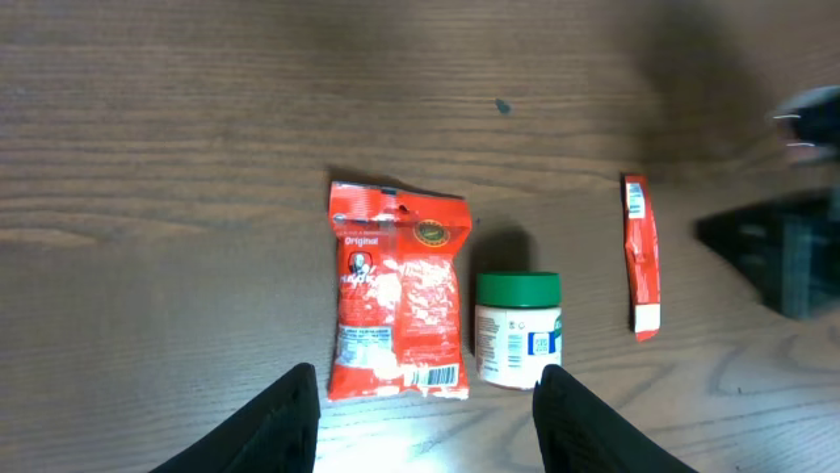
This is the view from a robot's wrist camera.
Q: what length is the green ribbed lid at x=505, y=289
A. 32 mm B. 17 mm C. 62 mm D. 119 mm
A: C. 62 mm
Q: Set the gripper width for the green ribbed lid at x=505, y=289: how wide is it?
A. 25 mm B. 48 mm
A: A. 25 mm
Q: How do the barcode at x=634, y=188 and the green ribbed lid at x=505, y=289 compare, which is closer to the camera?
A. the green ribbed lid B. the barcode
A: A. the green ribbed lid
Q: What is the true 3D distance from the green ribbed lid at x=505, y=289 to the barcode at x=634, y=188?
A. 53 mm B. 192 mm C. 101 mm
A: B. 192 mm
